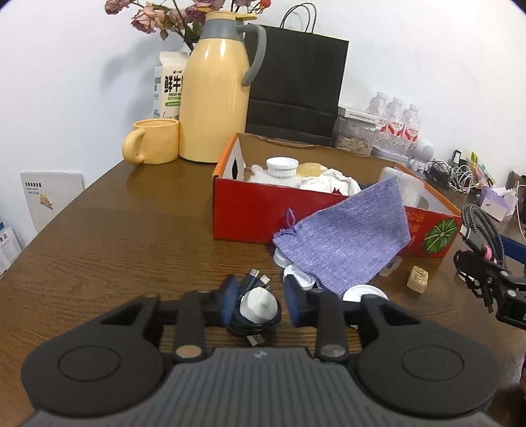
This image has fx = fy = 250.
Q: Sweeping your eyes left to right across the picture, which one do you see second, the white plug at x=258, y=307 or the yellow mug at x=152, y=143?
A: The white plug.
Q: Going by the picture, should the purple knit pouch at x=346, y=242 be shifted right or left to make it less off-centre?
A: Left.
Q: After setting the jaws for the white plug at x=258, y=307 and then reaching for the yellow mug at x=152, y=143, is the jaw gap too narrow or too wide?
A: Too narrow.
Q: If the purple knit pouch at x=346, y=242 were spun around to face directly away from the yellow mug at x=152, y=143, which side of the picture would it be facing, right or left?
A: Right.
Q: If both sat the same distance from one lamp, which of the yellow mug at x=152, y=143 or the white plug at x=258, y=307 would cast the smaller shadow?
A: The white plug.
Q: Once the image is turned upside down by a half-turn rotation, is the small tan block at x=417, y=282 on the left or right of the white plug at x=258, y=307?
A: Left.
